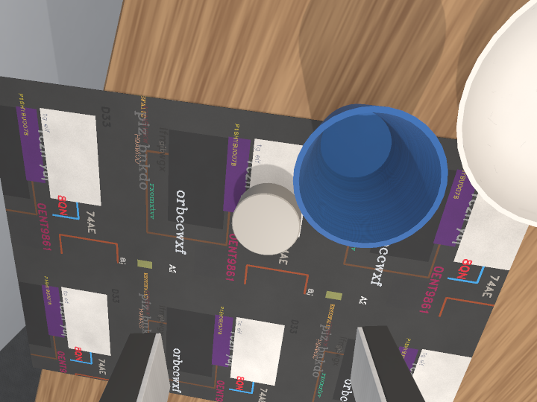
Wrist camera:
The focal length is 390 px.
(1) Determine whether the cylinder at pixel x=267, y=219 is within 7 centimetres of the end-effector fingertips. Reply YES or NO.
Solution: NO
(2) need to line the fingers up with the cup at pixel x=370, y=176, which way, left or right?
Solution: right
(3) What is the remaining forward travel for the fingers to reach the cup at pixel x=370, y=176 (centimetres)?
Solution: 16.0 centimetres
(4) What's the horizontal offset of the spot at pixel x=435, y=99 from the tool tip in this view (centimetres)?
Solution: 11.3 centimetres right
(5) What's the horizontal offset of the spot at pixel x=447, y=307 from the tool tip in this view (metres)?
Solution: 0.146 metres right
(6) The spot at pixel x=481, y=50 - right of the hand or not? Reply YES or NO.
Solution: YES
